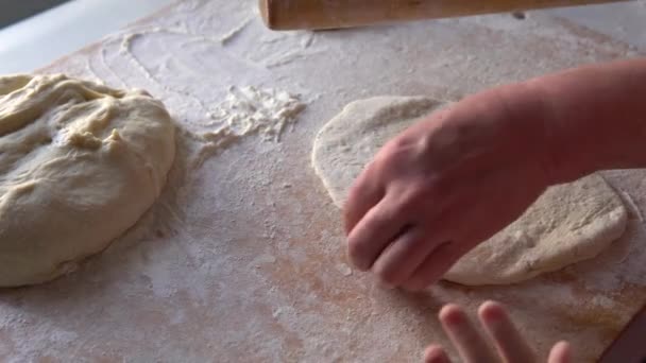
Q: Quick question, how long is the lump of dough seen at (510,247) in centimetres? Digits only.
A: 20
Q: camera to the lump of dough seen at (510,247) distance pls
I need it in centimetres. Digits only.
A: 67
